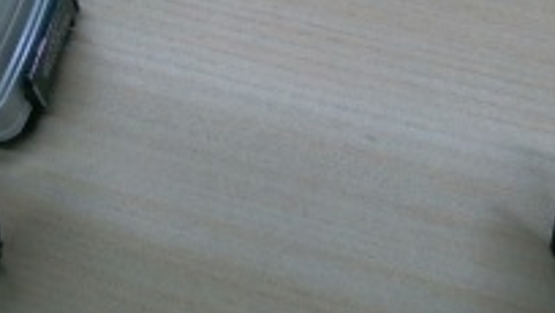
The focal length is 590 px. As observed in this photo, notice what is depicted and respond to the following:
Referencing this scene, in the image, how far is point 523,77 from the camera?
0.385 feet

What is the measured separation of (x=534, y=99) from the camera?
0.378 feet

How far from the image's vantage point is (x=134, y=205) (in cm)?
10.0

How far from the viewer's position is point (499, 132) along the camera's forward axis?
0.367 feet

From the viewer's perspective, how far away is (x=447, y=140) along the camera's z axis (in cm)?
11.0

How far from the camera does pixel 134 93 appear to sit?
10.9 cm

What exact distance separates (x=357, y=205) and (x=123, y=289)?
0.041 metres

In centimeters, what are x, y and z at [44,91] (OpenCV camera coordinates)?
(-4.1, -1.1, 10.0)

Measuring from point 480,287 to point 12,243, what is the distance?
77 millimetres

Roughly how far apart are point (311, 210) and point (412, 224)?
1.7 cm

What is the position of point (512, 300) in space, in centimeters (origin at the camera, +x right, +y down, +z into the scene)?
(3.7, 2.3, 10.0)

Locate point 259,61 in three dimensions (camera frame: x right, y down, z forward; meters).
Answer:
(-0.004, -0.019, 0.114)

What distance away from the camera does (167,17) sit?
11.6 centimetres

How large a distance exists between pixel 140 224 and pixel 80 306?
1.6 centimetres

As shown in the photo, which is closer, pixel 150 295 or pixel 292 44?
pixel 150 295

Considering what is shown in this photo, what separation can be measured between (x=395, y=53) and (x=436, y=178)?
2.6cm

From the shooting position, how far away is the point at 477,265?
10.1 centimetres

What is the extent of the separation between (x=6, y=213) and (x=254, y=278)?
43 millimetres

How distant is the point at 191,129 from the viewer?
10.7 centimetres
